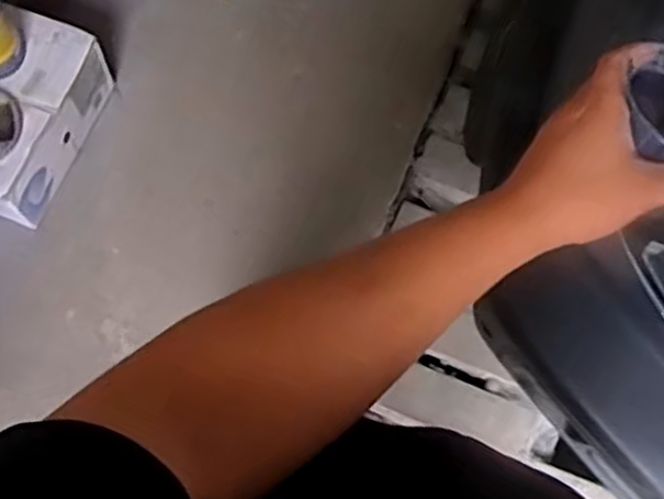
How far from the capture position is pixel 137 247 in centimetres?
138.4

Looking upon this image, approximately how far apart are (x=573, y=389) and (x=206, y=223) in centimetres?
79.5

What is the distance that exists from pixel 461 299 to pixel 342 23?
123.9 cm

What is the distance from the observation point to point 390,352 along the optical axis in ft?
1.25

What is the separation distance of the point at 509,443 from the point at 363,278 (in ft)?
3.39

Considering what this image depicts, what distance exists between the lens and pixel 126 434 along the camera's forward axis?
0.965 ft

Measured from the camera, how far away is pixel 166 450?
300mm

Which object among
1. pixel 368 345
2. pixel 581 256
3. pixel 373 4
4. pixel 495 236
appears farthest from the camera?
pixel 373 4

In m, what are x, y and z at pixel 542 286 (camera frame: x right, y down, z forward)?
(0.224, 0.039, 0.804)

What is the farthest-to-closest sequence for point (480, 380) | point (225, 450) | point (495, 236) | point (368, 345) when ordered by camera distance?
1. point (480, 380)
2. point (495, 236)
3. point (368, 345)
4. point (225, 450)

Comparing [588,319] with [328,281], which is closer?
[328,281]

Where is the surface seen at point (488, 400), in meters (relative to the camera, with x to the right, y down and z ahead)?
(0.275, 0.263, 1.329)

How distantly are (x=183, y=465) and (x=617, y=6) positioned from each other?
641 millimetres

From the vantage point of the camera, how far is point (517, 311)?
2.708 ft

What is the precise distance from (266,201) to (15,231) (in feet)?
1.48

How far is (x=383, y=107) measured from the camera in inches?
58.59

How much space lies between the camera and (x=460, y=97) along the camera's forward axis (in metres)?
1.60

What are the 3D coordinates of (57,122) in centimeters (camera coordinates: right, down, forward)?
(-47.8, -22.1, 131.0)

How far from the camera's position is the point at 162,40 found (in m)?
1.57

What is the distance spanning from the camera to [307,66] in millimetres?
1521

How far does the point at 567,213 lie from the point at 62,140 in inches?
44.33

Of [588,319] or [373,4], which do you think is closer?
[588,319]

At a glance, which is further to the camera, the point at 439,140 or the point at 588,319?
the point at 439,140
